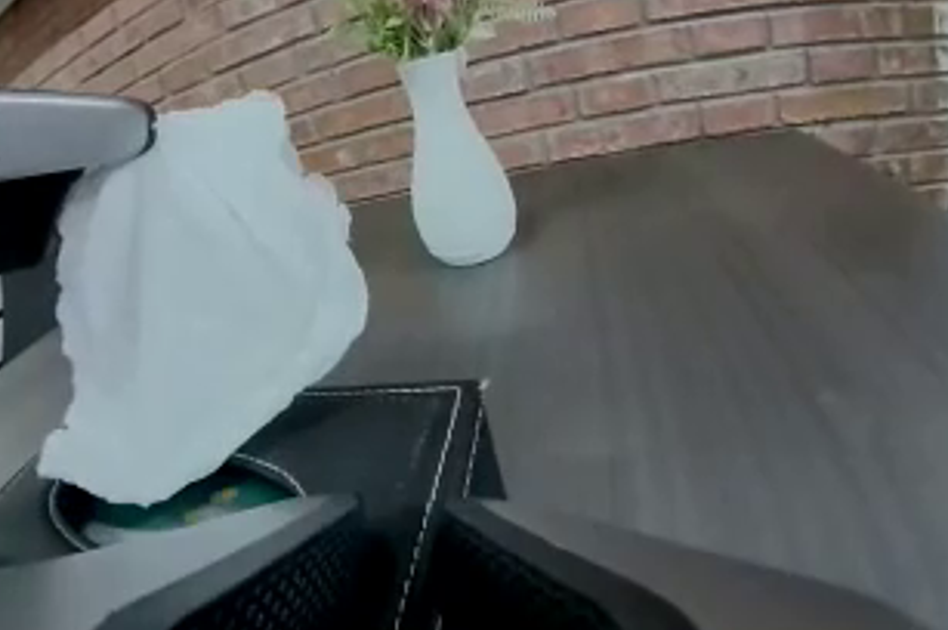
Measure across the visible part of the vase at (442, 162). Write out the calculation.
Actual size ~ 8.1 cm
Opposite edges: (411, 173), (490, 146)
Size in pixels = sqrt((490 - 411)**2 + (173 - 146)**2) = 83 px
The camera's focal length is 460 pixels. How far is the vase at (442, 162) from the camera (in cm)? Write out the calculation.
Distance = focal length * actual size / size in pixels = 460 * 8.1 / 83 = 44.9 cm
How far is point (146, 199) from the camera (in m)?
0.155
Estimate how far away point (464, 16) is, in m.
0.366
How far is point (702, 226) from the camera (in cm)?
39.7
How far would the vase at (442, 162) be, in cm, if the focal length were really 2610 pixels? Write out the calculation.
Distance = focal length * actual size / size in pixels = 2610 * 8.1 / 83 = 254.7 cm
